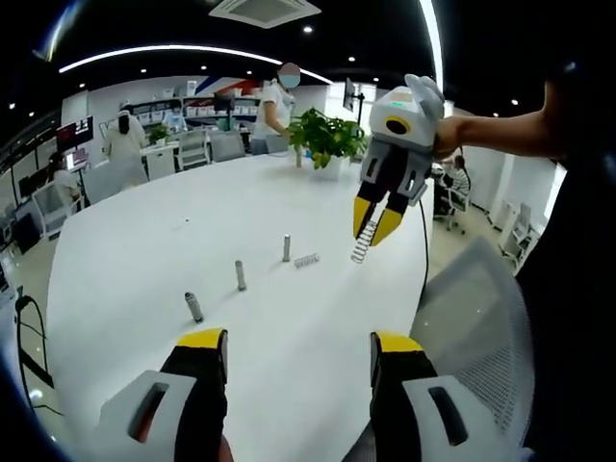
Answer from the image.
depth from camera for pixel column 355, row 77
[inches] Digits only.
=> 171.4
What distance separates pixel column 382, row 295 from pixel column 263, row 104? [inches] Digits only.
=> 63.2
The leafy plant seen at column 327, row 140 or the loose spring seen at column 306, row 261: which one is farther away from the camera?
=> leafy plant
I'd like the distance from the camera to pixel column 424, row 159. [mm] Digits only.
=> 190
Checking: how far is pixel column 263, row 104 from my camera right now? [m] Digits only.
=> 1.336
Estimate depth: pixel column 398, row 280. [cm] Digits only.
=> 38.4
